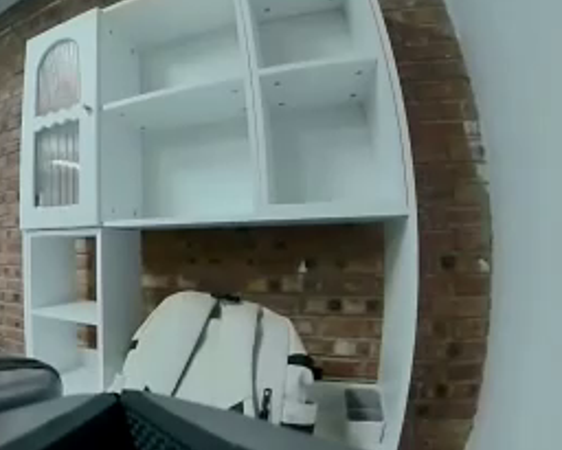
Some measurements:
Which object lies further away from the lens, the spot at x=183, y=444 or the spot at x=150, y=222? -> The spot at x=150, y=222, I'd say.
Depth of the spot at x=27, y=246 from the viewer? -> Its depth is about 75.3 cm.
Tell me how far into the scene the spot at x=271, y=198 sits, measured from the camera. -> About 72.4 cm from the camera.
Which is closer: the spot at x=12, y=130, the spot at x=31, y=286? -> Looks like the spot at x=31, y=286.
